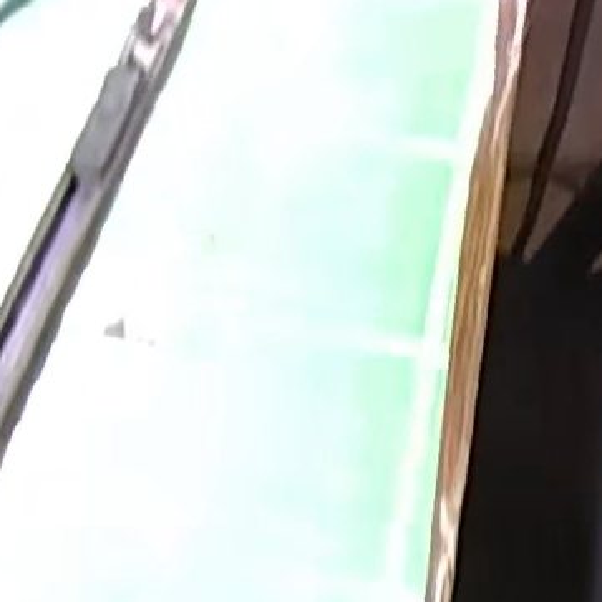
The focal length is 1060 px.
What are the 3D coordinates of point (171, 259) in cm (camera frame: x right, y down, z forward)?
(-2.6, -0.8, 21.6)

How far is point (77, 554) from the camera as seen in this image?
7.26 inches

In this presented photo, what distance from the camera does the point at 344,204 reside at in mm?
223

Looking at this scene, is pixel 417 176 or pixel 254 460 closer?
pixel 254 460

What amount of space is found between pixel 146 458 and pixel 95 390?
0.057ft

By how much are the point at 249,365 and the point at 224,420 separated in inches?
0.47

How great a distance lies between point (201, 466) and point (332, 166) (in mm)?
72

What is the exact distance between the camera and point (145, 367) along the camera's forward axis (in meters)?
0.202

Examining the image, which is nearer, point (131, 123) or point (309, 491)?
point (309, 491)

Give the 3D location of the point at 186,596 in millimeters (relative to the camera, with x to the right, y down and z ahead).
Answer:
(-20, 51, 182)

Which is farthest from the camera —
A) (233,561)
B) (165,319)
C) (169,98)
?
(169,98)

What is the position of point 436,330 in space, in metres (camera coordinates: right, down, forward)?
(0.026, 0.006, 0.207)

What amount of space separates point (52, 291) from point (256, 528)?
64 mm

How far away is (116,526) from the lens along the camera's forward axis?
18.7cm

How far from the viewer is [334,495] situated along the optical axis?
19.2cm

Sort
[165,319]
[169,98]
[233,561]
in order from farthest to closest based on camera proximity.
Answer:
[169,98] > [165,319] > [233,561]

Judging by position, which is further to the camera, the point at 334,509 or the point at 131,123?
the point at 131,123

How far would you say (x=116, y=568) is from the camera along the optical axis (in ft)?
0.602

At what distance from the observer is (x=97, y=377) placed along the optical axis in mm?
201

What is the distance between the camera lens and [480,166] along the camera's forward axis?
0.228 m

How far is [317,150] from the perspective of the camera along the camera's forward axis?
9.01 inches

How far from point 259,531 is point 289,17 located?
0.399ft

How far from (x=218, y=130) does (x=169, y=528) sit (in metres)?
0.089
